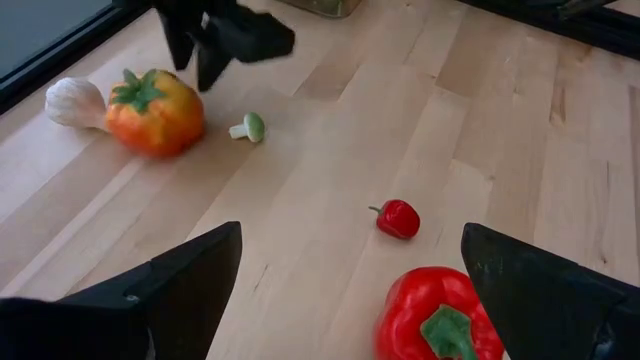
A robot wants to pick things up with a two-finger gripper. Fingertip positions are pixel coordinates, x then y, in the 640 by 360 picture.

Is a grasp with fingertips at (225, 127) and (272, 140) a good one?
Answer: No

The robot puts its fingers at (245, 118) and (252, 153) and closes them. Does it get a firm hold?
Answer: Yes

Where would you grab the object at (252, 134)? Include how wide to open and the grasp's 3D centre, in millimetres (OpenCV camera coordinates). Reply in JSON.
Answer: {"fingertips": [[240, 149], [262, 117]], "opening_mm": 46, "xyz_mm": [-72, -52, 328]}

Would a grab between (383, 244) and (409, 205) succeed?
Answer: Yes

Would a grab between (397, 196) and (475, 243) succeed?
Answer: No

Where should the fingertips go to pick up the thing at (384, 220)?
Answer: [[381, 251], [410, 198]]

